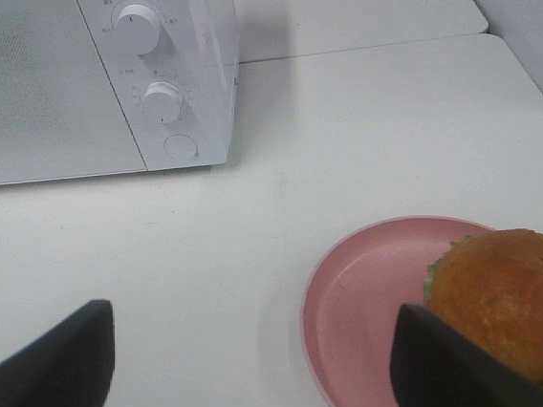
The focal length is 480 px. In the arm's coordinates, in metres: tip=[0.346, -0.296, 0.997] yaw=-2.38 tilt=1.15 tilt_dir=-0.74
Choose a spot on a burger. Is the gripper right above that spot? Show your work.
Burger: at (504, 287)
Going straight down, the gripper lands: below the image
Error right in the image ≈ 0.117 m
Error up in the image ≈ 0.086 m
Image right, in the arm's axes = (cos(yaw), sin(yaw)) = (cos(-2.38), sin(-2.38)) = (-0.724, -0.690)
Image up, in the arm's axes = (-sin(yaw), cos(yaw)) = (0.690, -0.724)
Move = error right × image right + error up × image up = 0.117 × (-0.724, -0.690) + 0.086 × (0.690, -0.724) = (-0.025, -0.143) m
New position = tip + move = (0.346, -0.296) + (-0.025, -0.143) = (0.321, -0.439) m
Distance to move = √((-0.025)² + (-0.143)²) = 0.145 m
Lined up (within 0.02 m)? 0.145 ≥ 0.02, so no
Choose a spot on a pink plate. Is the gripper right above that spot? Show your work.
Pink plate: at (360, 316)
Going straight down, the gripper lands: below the image
Error right in the image ≈ 0.055 m
Error up in the image ≈ 0.145 m
Image right, in the arm's axes = (cos(yaw), sin(yaw)) = (cos(-2.38), sin(-2.38)) = (-0.724, -0.690)
Image up, in the arm's axes = (-sin(yaw), cos(yaw)) = (0.690, -0.724)
Move = error right × image right + error up × image up = 0.055 × (-0.724, -0.690) + 0.145 × (0.690, -0.724) = (0.060, -0.143) m
New position = tip + move = (0.346, -0.296) + (0.060, -0.143) = (0.406, -0.439) m
Distance to move = √(0.060² + (-0.143)²) = 0.155 m
Lined up (within 0.02 m)? 0.155 ≥ 0.02, so no
